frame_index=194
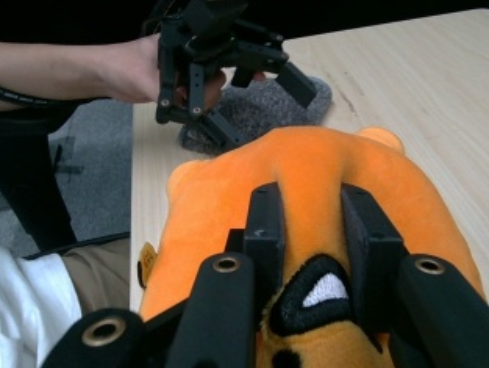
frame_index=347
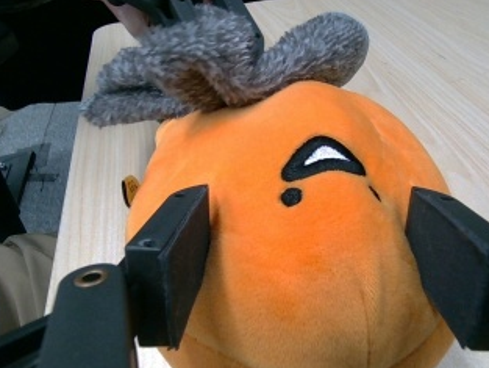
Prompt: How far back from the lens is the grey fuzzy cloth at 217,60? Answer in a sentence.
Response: Seen from the camera, the grey fuzzy cloth at 217,60 lies at a depth of 13.2 cm.

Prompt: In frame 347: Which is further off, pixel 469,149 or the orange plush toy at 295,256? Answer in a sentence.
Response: Of pixel 469,149 and the orange plush toy at 295,256, the camera is farther from pixel 469,149.

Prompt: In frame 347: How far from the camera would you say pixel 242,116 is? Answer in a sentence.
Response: The z-distance from the camera to pixel 242,116 is 13.0 cm.

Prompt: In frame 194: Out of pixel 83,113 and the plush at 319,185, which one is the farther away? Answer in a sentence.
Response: Of the pair pixel 83,113 and the plush at 319,185, the one farther out is pixel 83,113.

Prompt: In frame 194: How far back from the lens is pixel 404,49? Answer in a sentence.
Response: The image puts pixel 404,49 at a depth of 48.6 cm.

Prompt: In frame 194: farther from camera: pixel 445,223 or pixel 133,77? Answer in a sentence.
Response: Comparing how far pixel 445,223 and pixel 133,77 are from the camera, the farther is pixel 133,77.

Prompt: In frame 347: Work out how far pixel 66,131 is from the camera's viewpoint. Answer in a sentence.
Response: The camera depth at pixel 66,131 is 147.2 cm.

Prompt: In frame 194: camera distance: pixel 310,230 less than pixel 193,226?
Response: yep

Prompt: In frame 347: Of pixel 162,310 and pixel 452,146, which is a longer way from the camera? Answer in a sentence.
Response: Out of pixel 162,310 and pixel 452,146, the one further from the camera is pixel 452,146.

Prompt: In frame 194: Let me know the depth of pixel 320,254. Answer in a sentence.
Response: The range from the camera to pixel 320,254 is 8.2 cm.

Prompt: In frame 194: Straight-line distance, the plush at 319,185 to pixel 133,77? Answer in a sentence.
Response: The plush at 319,185 and pixel 133,77 are 26.1 cm apart.

